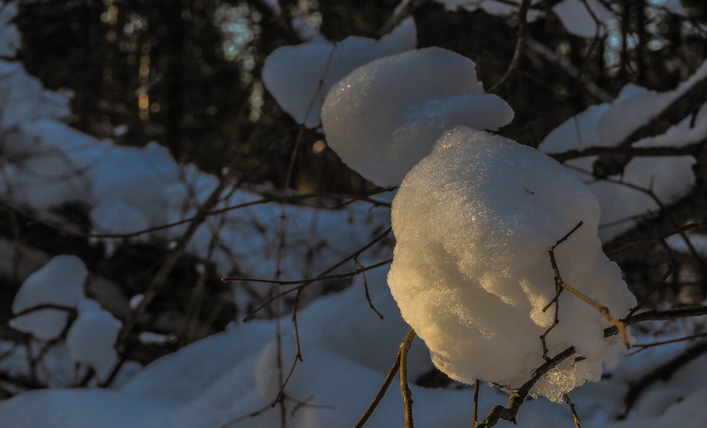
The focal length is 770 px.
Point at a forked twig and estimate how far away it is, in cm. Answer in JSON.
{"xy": [580, 294], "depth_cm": 51.7}
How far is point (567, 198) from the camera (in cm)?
59.3
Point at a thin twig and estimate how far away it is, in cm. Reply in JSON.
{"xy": [311, 279], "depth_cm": 71.5}
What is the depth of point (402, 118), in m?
0.80
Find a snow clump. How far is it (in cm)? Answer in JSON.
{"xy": [502, 262], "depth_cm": 57.3}
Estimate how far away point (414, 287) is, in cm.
61.6
